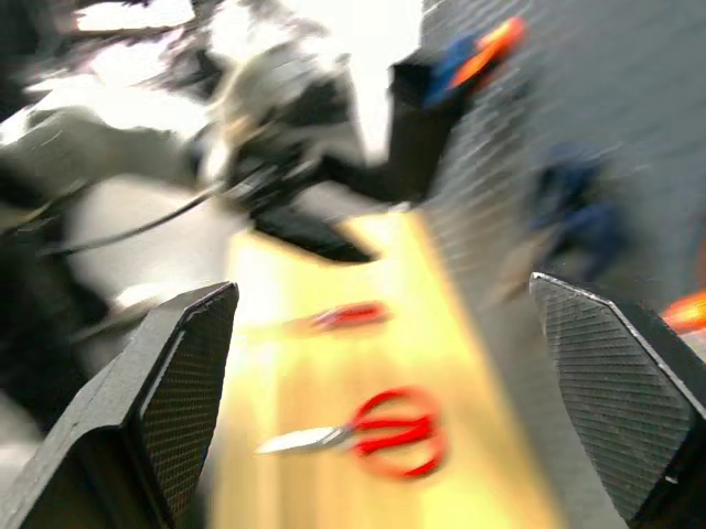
Query: How far does the spot at pixel (128, 373) lie from the point of view of this shot?
(A) 4.0 cm (B) 6.4 cm
Result: B
Query: How far does the spot at pixel (308, 313) lie from the point of view of this shot?
(A) 52.9 cm (B) 29.0 cm (C) 8.7 cm (D) 15.9 cm
Result: A
Query: How far does the spot at pixel (606, 385) lie from the point of view of this shot?
(A) 7.6 cm (B) 4.5 cm
Result: A
Query: How far does the spot at pixel (354, 319) lie from the point of view of this shot?
(A) 31.1 cm (B) 18.7 cm (C) 51.9 cm (D) 11.2 cm
Result: C
